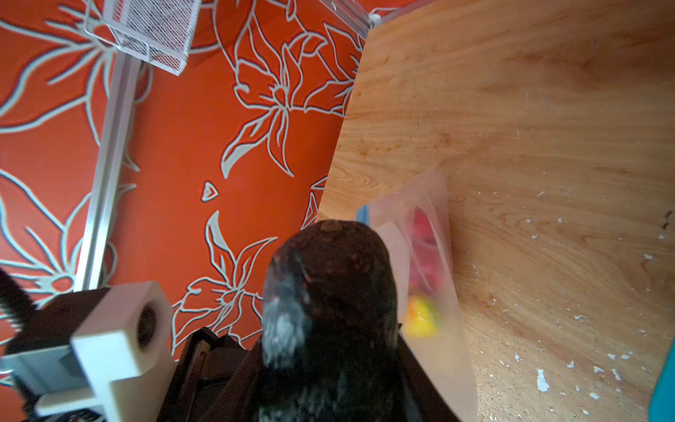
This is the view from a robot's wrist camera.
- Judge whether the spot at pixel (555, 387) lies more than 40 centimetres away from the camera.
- No
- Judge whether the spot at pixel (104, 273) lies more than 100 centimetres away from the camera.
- No
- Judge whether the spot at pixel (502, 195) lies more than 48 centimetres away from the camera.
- No
